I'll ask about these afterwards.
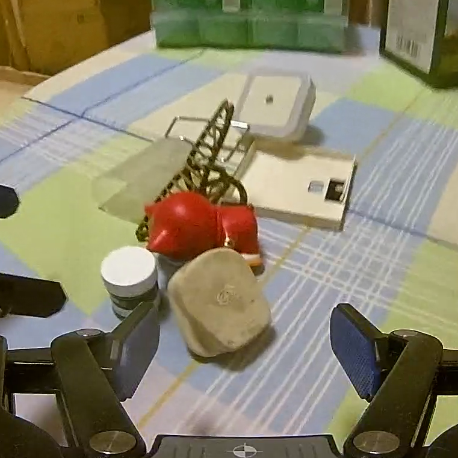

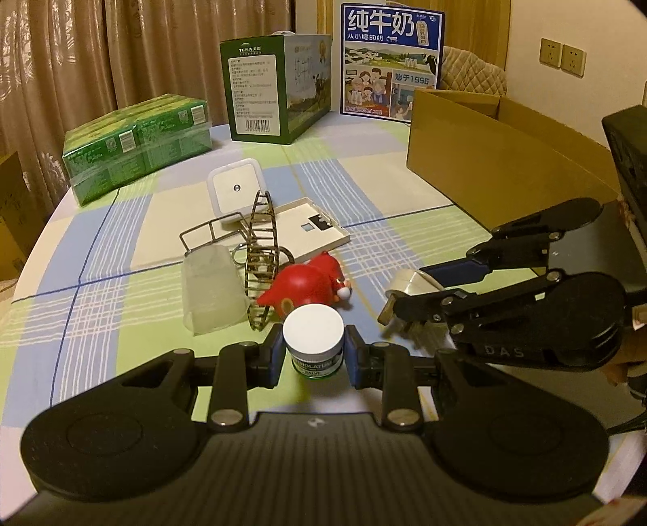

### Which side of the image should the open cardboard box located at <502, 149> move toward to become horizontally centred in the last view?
left

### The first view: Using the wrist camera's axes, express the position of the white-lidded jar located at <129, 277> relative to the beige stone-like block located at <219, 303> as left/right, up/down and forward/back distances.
left by 0.048 m; up by 0.010 m; forward by 0.014 m

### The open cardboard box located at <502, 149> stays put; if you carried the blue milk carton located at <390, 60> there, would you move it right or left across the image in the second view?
right

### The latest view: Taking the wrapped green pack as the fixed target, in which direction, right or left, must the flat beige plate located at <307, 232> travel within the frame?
left

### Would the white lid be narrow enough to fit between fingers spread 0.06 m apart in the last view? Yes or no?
yes

